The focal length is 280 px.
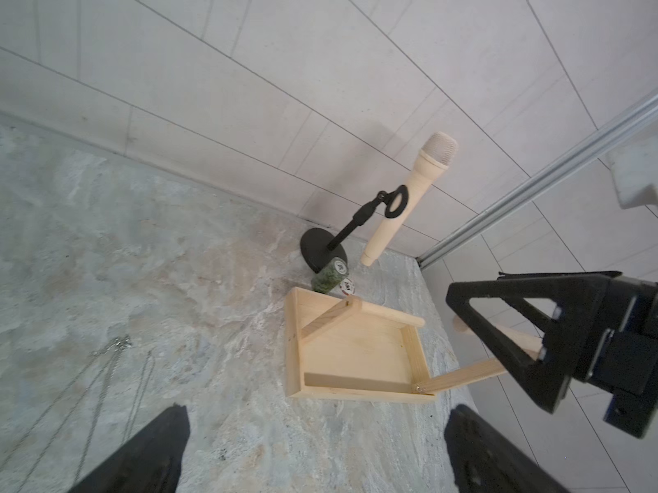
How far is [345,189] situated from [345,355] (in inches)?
12.43

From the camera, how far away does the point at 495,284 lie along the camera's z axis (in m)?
0.19

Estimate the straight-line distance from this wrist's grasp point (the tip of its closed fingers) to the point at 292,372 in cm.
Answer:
30.3

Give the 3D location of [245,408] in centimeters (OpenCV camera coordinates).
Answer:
(-10.4, 18.8, 32.8)

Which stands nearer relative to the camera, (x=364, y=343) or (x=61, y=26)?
(x=61, y=26)

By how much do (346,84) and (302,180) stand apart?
0.18 metres

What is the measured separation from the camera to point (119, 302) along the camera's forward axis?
1.003ft

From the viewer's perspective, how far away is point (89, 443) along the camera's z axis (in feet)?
0.76

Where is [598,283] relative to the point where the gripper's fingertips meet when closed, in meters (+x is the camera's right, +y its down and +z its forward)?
(0.146, -0.036, 0.059)

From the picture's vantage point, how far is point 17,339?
0.787 ft

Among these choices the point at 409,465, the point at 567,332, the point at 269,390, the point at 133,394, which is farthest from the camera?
the point at 409,465

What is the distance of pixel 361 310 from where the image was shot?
0.34m

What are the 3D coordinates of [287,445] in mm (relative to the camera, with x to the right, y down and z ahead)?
(-53, 235, 336)

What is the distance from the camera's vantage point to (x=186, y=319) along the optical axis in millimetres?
341

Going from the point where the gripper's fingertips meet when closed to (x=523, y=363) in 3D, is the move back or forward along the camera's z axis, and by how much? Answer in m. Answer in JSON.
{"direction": "forward", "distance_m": 0.074}

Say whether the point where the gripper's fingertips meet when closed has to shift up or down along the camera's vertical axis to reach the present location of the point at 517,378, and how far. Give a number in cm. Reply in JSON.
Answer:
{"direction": "down", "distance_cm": 2.0}

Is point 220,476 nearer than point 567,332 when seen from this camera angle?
No

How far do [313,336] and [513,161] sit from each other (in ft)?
1.82

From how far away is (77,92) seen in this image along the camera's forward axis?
1.270 ft

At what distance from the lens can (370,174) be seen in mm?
579

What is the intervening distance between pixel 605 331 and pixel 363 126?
430 millimetres

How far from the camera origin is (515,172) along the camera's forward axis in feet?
2.09

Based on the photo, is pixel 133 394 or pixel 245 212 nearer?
pixel 133 394

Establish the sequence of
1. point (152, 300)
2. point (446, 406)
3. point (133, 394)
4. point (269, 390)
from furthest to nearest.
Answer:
point (446, 406)
point (269, 390)
point (152, 300)
point (133, 394)

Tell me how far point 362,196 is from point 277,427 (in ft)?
1.46

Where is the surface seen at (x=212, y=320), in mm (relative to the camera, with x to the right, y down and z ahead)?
(-158, 93, 361)

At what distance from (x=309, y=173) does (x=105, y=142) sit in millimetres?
327
